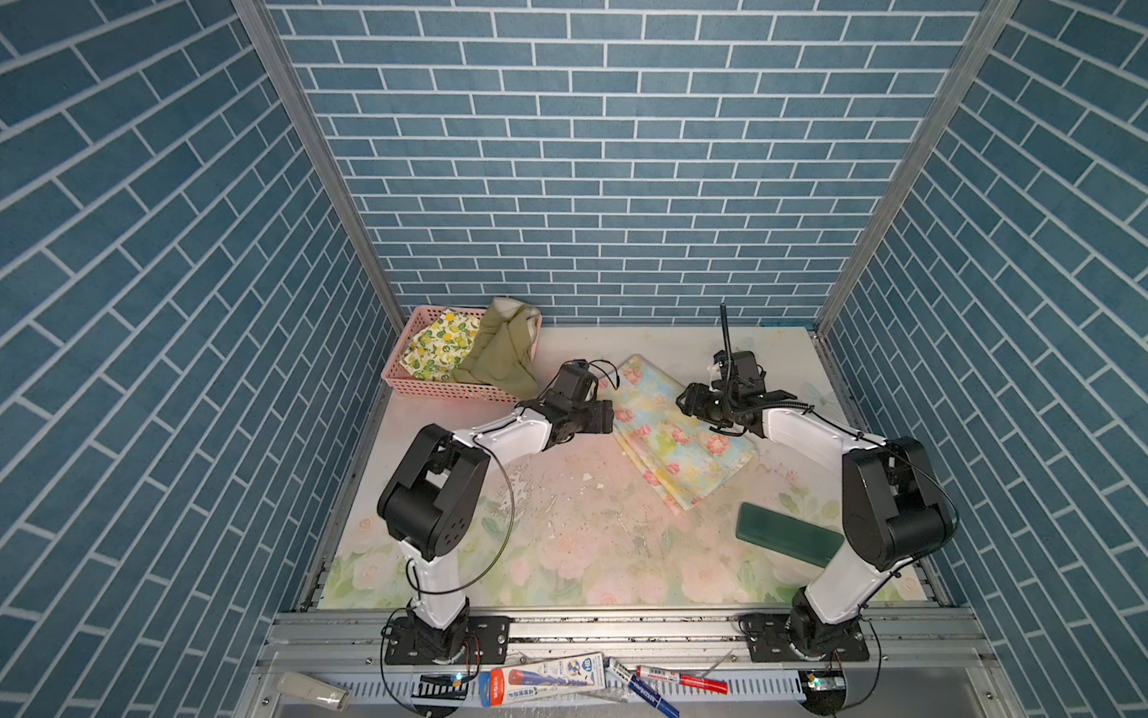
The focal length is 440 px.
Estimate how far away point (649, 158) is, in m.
0.915
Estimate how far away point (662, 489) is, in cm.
92.6
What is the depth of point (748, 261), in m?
1.117
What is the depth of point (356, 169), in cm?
93.3
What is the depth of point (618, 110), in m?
0.841
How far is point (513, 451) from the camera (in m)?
0.622
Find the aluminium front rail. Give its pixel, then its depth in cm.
(939, 666), 77.5 cm
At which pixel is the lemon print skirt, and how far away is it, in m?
(429, 346), 1.145 m
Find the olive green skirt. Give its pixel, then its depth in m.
(501, 352), 1.075 m
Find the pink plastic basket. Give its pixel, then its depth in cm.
(467, 352), 114.7 cm
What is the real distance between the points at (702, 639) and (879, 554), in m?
0.413
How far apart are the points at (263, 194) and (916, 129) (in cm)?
122.8
